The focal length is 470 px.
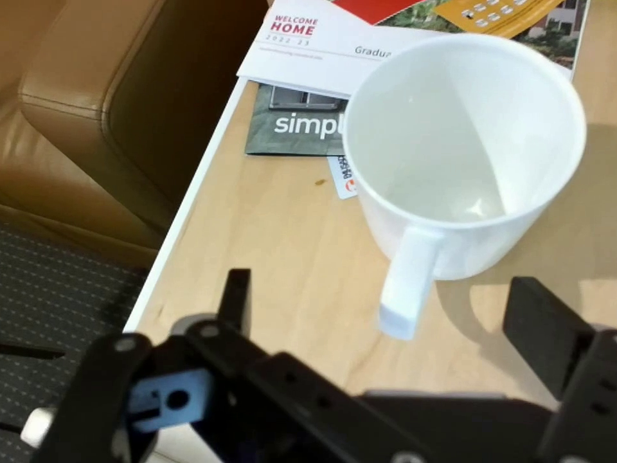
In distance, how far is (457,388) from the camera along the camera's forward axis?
0.232m

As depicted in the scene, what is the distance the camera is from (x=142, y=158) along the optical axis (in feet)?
1.378

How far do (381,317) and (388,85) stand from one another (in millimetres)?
100

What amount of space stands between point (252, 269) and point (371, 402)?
188mm

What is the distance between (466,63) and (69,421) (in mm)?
197

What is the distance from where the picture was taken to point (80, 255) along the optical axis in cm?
117.5

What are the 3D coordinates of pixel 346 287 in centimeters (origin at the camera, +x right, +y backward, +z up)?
(2.1, -26.0, -3.1)

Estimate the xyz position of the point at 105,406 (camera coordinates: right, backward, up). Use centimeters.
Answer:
(-3.8, -8.6, -3.2)

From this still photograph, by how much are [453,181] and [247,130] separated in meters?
0.139

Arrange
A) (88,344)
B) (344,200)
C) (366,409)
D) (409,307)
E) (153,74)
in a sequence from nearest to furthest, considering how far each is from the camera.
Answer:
(366,409) → (409,307) → (344,200) → (153,74) → (88,344)

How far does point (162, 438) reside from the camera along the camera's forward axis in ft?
0.817

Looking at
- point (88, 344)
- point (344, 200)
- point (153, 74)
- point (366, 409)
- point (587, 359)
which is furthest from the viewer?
point (88, 344)

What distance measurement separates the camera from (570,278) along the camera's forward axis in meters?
0.242

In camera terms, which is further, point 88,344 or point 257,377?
point 88,344

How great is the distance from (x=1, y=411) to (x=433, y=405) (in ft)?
4.235

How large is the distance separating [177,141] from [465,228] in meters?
0.345

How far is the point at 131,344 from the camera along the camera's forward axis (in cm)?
10.6

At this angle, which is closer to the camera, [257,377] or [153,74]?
[257,377]

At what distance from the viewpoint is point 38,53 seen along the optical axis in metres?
0.404

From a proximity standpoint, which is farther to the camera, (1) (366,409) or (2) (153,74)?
(2) (153,74)

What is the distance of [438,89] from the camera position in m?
0.219

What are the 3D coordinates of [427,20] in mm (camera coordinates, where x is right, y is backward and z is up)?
(80, -323, 143)

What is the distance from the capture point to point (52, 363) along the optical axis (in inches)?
43.05
